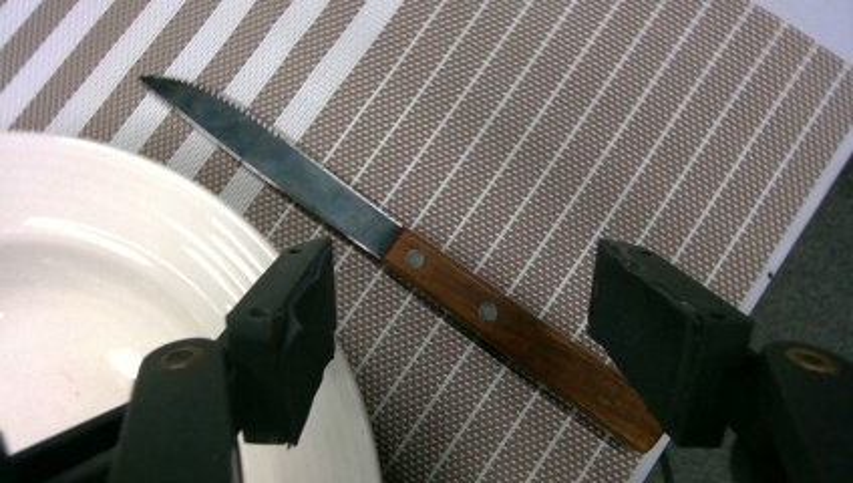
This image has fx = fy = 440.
Someone directly in front of the camera, looking back at it, wants to face the brown wooden handle. Should they turn right or left?
Left.
If this photo were printed on thin paper and viewed from the front, which side would the brown wooden handle be on, right or left?
Right.
If a spotlight crossed the photo starting at the right edge, would it light the white plate at pixel (131, 256) after or before lighting the centre?
After.
Could the gripper sweep through the whole right half of the photo and hit the part of the white plate at pixel (131, 256)?
No.
